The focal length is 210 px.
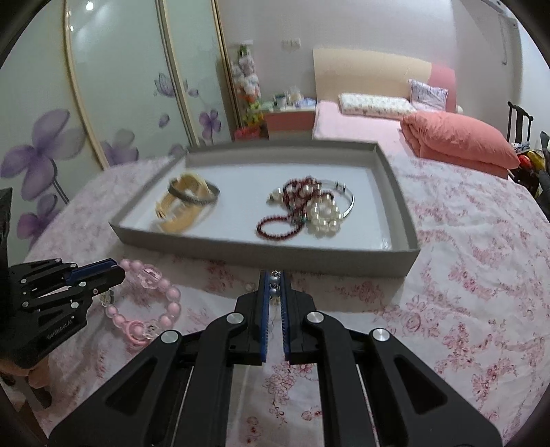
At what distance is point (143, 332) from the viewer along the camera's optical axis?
0.136 meters

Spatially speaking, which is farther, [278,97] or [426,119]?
[278,97]

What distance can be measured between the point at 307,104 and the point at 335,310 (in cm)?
190.6

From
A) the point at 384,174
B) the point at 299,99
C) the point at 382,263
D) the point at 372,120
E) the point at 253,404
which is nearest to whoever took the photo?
the point at 253,404

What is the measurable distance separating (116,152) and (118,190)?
767 millimetres

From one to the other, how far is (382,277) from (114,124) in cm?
125.8

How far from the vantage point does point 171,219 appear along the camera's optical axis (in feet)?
0.691

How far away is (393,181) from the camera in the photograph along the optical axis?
201 millimetres

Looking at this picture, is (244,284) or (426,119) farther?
(426,119)

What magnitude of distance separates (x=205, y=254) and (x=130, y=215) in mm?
149

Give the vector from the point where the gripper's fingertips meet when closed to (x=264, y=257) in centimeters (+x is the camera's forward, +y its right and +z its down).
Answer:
(3.3, -0.9, -1.0)

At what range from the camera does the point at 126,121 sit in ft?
2.820

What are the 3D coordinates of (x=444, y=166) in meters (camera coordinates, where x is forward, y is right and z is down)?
(0.267, 0.291, -0.096)

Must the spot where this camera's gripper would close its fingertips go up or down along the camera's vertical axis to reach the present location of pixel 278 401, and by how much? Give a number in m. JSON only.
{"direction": "down", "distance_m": 0.073}

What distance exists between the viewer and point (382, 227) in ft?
0.624

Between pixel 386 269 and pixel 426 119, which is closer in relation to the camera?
pixel 386 269

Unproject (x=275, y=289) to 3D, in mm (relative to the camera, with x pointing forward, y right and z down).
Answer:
(115, 0, 37)

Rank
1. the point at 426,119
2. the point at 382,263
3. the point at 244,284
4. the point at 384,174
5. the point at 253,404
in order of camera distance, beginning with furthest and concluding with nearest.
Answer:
1. the point at 426,119
2. the point at 384,174
3. the point at 244,284
4. the point at 382,263
5. the point at 253,404

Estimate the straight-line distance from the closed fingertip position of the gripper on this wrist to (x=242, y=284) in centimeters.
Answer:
5.0

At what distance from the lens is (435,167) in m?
0.267

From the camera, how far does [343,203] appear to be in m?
0.224

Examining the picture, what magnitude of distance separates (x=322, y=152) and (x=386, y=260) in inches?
8.04

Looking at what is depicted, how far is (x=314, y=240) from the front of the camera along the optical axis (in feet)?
0.627

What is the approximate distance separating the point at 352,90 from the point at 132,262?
2073mm

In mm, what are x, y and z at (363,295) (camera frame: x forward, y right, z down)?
(145, 68, 55)

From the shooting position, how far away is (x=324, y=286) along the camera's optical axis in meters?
0.157

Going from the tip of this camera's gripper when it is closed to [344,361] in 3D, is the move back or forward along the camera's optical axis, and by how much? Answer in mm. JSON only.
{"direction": "back", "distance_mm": 75}
